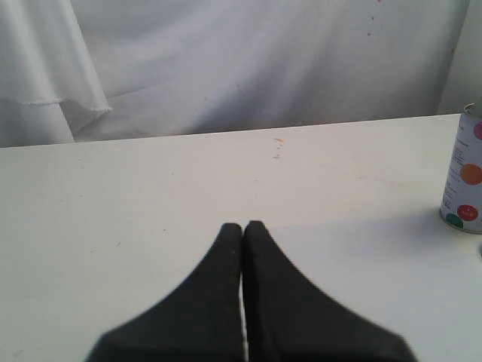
Prompt: left shift needed to align gripper with the can seen at (467,177)? Yes or no?
Response: no

Prompt: Along the gripper's axis, how far is the can seen at (467,177) ahead of the jaws?
Response: The can seen at (467,177): 10.4 inches.

